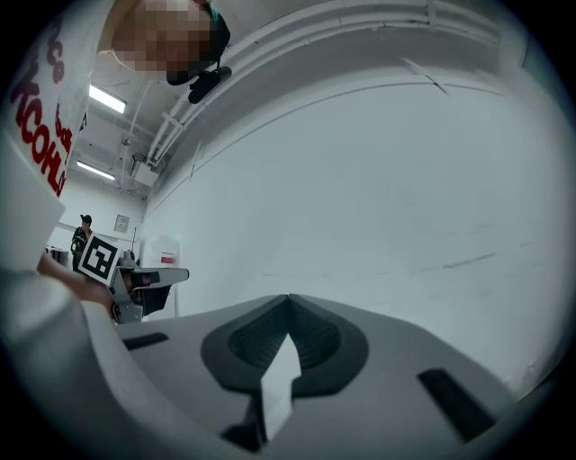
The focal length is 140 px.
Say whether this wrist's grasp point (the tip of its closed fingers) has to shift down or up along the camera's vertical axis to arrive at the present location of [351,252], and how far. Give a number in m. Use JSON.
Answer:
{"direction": "down", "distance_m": 0.036}

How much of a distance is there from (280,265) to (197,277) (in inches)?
27.99

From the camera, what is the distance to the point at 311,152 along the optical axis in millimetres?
621

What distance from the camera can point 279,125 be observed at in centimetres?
78.4

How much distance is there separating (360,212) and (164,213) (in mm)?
2441

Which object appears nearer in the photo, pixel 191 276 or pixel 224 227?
pixel 224 227

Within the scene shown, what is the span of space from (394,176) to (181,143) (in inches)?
130.79

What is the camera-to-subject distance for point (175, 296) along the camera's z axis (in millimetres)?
944

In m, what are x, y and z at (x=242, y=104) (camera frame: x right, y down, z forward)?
(-0.554, -1.481, 1.247)

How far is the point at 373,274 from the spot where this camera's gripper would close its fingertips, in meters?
0.433

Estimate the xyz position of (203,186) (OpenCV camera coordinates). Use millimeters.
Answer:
(-762, -375, 1078)

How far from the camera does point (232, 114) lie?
4.173 feet

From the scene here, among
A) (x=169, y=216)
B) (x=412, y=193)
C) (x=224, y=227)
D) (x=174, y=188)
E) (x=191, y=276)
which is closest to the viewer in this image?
(x=412, y=193)

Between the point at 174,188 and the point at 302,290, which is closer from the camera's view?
the point at 302,290

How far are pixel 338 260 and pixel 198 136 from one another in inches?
100.87

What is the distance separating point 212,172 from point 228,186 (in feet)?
1.182

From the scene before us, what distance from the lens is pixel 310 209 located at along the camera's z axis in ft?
1.854

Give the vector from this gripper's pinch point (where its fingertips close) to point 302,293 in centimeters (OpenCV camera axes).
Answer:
(6.2, 20.5, 39.8)

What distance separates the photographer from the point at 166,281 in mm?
180

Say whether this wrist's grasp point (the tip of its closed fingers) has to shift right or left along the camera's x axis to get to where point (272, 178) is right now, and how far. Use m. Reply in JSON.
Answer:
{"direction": "left", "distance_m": 0.082}

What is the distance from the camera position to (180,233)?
3.730ft

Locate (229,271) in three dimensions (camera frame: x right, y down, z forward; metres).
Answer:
(-0.329, 0.245, 0.707)

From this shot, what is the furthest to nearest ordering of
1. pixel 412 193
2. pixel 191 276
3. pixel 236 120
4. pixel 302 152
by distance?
pixel 236 120, pixel 191 276, pixel 302 152, pixel 412 193

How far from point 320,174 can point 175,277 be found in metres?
0.610

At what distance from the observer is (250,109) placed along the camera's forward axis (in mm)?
1090

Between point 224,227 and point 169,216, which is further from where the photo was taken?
point 169,216

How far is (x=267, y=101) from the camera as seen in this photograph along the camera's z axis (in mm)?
981
